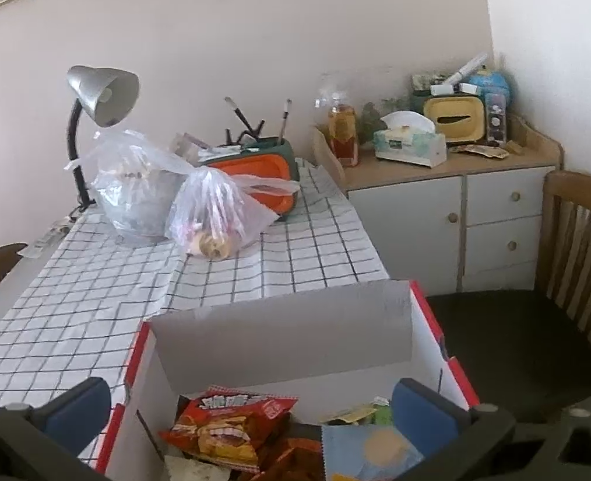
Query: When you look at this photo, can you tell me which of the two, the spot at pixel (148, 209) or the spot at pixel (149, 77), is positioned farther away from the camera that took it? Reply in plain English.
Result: Looking at the spot at pixel (148, 209) and the spot at pixel (149, 77), the one further back is the spot at pixel (149, 77).
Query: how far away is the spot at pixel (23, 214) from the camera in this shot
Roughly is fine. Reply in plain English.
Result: The estimated depth of the spot at pixel (23, 214) from the camera is 118 centimeters.
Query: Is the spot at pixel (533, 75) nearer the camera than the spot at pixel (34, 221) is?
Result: yes
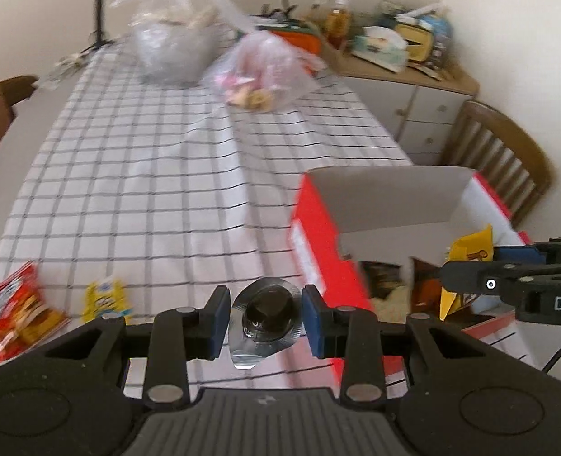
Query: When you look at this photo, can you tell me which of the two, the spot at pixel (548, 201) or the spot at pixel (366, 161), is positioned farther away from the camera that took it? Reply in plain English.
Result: Looking at the spot at pixel (548, 201) and the spot at pixel (366, 161), the one further back is the spot at pixel (548, 201).
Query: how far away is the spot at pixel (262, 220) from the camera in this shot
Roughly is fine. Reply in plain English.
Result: The estimated depth of the spot at pixel (262, 220) from the camera is 44 centimeters.
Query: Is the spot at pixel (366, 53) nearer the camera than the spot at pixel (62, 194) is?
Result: no
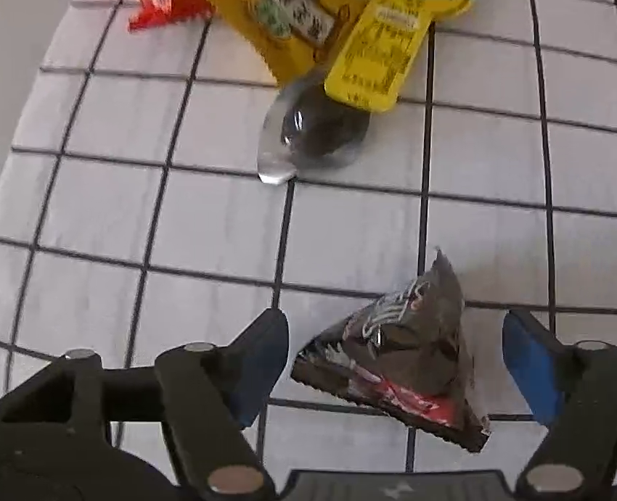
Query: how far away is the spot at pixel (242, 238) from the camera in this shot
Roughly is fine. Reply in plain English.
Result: The estimated depth of the spot at pixel (242, 238) from the camera is 19 centimeters.
